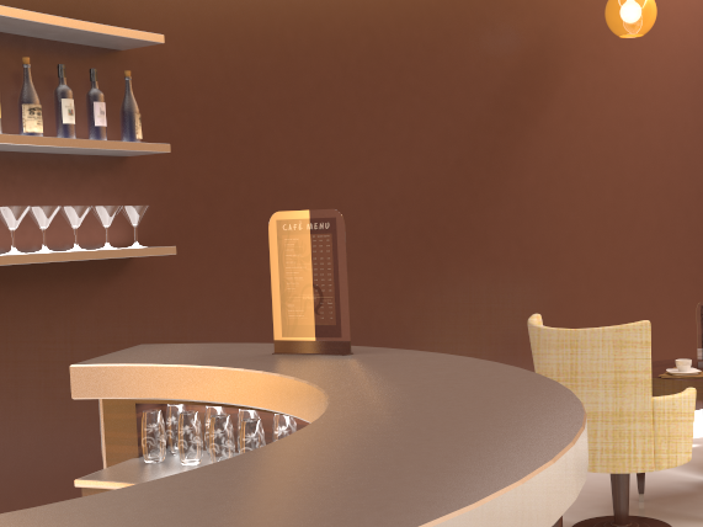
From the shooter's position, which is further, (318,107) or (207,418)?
(318,107)

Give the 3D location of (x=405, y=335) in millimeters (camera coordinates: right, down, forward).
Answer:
(299, 397, 6002)

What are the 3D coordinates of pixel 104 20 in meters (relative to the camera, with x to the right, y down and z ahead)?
(-1.02, -1.01, 4.69)

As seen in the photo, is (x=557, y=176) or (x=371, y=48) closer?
(x=371, y=48)

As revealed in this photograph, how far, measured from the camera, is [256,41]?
535 centimetres

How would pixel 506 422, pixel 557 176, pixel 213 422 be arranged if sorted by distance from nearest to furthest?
pixel 506 422 < pixel 213 422 < pixel 557 176

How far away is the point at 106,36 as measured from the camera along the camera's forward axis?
4.42 metres

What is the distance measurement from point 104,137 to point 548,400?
281 cm

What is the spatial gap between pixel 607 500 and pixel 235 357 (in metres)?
3.00

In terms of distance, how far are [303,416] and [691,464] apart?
4.18 metres

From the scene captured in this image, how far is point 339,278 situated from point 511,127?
3.61 metres

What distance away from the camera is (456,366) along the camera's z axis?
2.74 meters

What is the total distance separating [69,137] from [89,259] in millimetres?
478

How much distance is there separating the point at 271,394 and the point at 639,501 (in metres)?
3.24

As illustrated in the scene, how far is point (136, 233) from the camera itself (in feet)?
15.3

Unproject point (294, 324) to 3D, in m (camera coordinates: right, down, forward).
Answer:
(-0.16, 0.18, 3.20)

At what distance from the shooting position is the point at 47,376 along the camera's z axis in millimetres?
4420

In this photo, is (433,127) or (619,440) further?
(433,127)

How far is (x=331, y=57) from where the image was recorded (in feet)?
18.6

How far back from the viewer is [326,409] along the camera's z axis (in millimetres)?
2191

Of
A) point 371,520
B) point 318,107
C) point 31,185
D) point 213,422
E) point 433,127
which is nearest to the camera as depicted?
point 371,520

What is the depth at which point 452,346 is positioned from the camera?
20.4 ft

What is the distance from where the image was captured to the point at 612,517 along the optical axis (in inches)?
202
